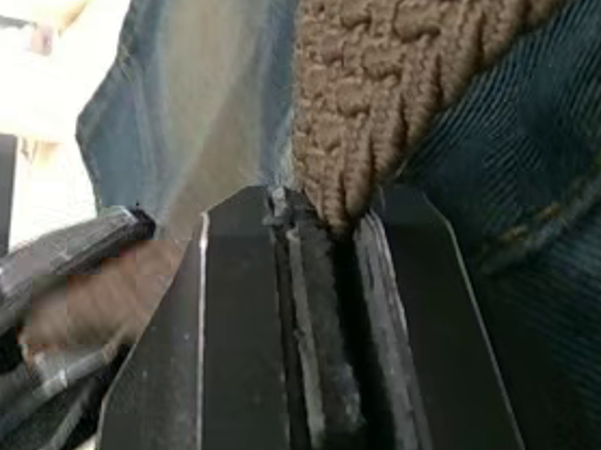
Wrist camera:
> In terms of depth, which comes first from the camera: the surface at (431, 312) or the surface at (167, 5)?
the surface at (431, 312)
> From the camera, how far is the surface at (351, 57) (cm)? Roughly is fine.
roughly 8 centimetres
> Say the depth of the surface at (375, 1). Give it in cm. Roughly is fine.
roughly 8 centimetres
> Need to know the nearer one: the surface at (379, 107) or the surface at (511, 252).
the surface at (379, 107)
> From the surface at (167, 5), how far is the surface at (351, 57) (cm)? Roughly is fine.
roughly 31 centimetres
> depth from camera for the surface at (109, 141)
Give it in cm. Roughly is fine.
roughly 46 centimetres
